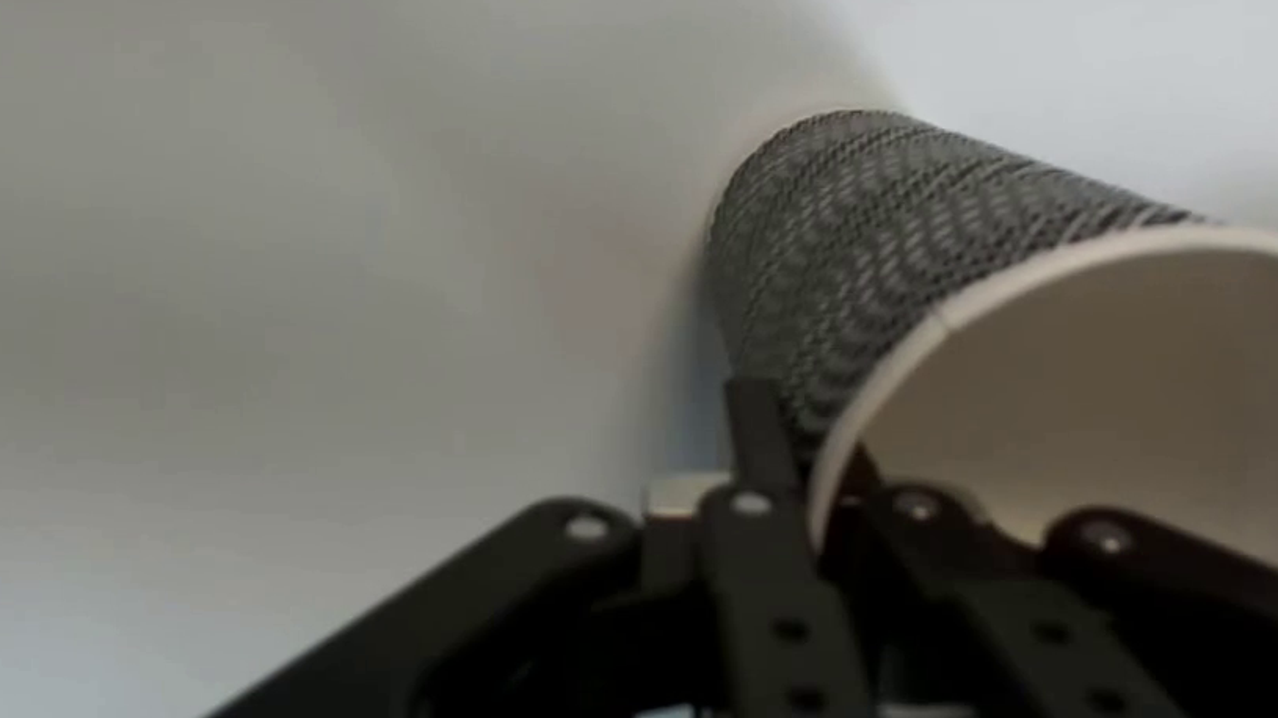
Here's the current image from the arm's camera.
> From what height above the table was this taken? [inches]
10.1 in
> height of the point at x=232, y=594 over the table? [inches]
0.0 in
